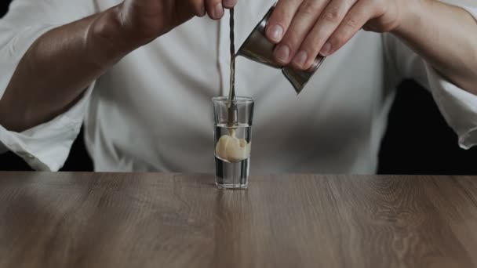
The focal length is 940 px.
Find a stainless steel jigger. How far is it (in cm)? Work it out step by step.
Location: (267, 57)
Opposite edges: (249, 35), (307, 81)
Apparent size = √((307 - 249)² + (81 - 35)²) = 74 px
Real size ≈ 7.2 cm
Distance from the camera = focal length × real size / apparent size = 940 × 7.2 / 74 = 91.5 cm
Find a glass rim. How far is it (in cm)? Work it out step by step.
Location: (237, 98)
Opposite edges: (212, 99), (254, 100)
Apparent size = √((254 - 212)² + (100 - 99)²) = 42 px
Real size ≈ 4.3 cm
Distance from the camera = focal length × real size / apparent size = 940 × 4.3 / 42 = 96.2 cm
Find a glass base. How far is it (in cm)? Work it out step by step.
Location: (231, 174)
Opposite edges: (215, 173), (248, 175)
Apparent size = √((248 - 215)² + (175 - 173)²) = 33 px
Real size ≈ 3.3 cm
Distance from the camera = focal length × real size / apparent size = 940 × 3.3 / 33 = 94.0 cm
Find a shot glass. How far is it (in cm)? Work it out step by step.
Location: (232, 143)
Opposite edges: (231, 188), (236, 97)
Apparent size = √((236 - 231)² + (188 - 97)²) = 91 px
Real size ≈ 9.2 cm
Distance from the camera = focal length × real size / apparent size = 940 × 9.2 / 91 = 95.0 cm
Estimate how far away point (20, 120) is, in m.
1.172
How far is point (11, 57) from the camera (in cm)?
115.5
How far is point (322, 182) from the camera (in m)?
0.976
